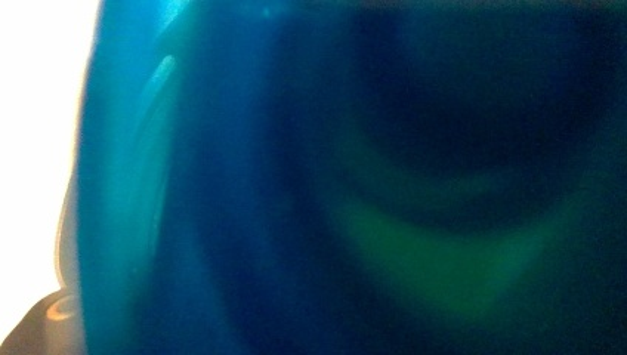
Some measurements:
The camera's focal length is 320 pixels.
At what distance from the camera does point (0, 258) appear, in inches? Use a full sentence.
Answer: From the viewpoint of this photo, point (0, 258) is 8 in away.
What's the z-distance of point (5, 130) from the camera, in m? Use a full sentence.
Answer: The estimated depth of point (5, 130) from the camera is 0.24 m.
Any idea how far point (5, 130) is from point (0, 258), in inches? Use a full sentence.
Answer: The vector from point (5, 130) to point (0, 258) has a length of 4 in.
